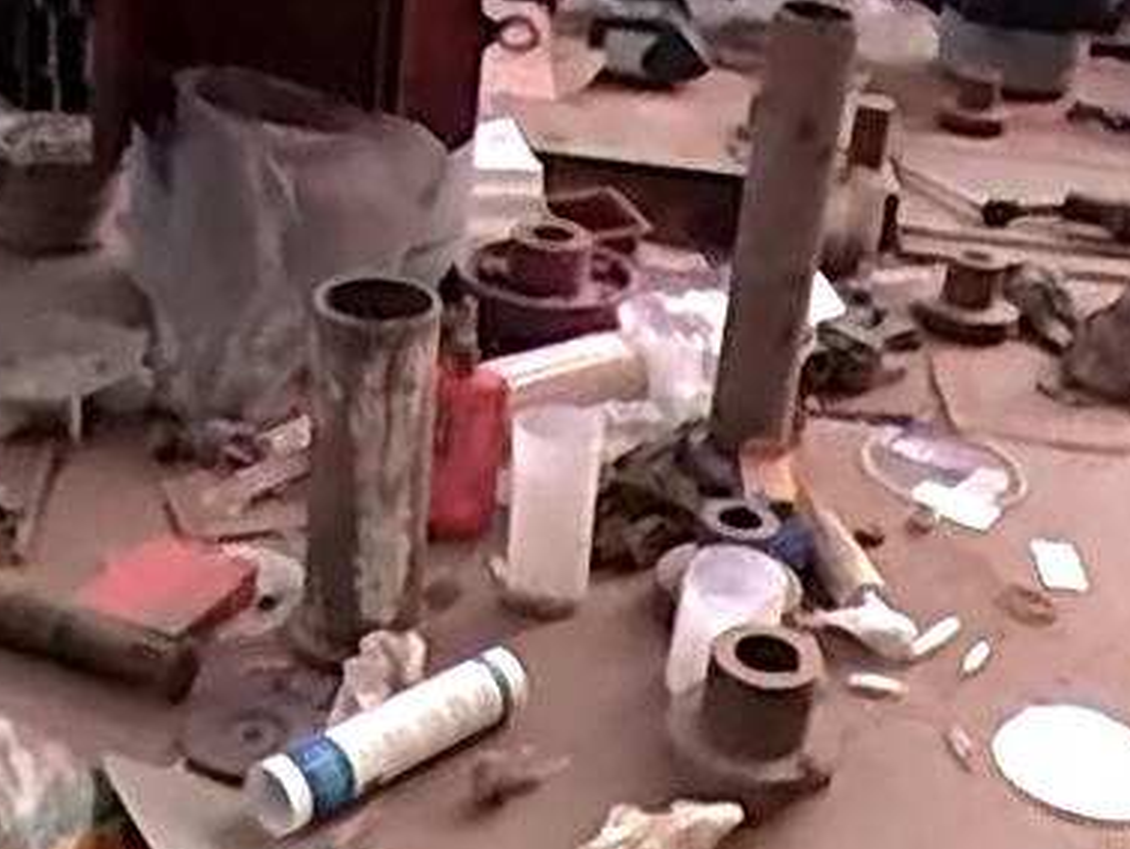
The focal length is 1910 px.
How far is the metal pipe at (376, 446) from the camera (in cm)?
148.2
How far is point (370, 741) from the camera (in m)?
1.369
